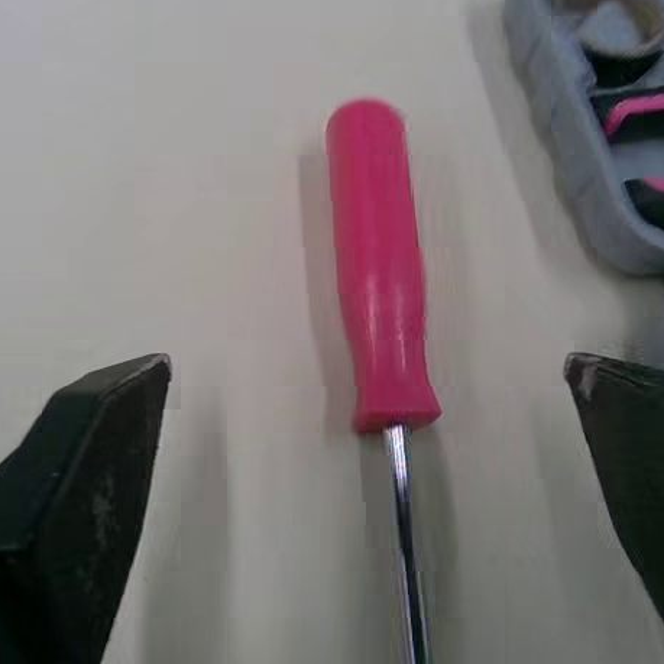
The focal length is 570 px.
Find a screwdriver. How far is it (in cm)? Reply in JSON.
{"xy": [379, 258], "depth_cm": 13.9}
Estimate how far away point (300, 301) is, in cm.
15.1
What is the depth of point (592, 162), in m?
0.157
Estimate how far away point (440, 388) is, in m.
0.144
